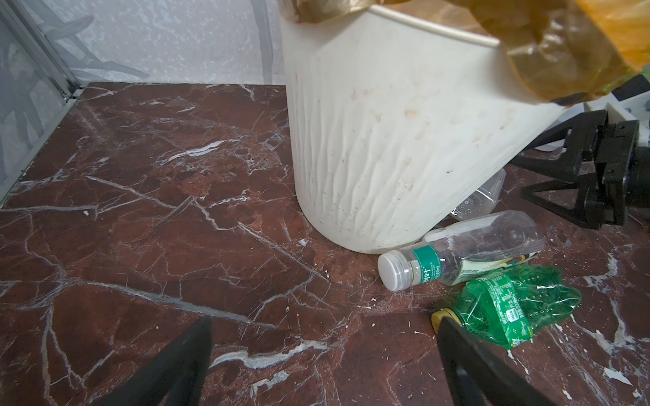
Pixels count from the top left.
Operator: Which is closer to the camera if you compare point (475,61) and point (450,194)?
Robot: point (475,61)
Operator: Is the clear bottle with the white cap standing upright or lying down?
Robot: Lying on its side
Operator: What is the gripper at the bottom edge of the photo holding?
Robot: Nothing
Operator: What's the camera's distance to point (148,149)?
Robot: roughly 362 mm
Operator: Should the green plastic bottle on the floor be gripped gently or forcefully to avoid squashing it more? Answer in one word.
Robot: Gently
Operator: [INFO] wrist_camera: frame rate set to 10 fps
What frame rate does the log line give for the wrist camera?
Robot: The log gives a frame rate of 10 fps.
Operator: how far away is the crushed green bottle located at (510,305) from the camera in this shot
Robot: roughly 244 mm
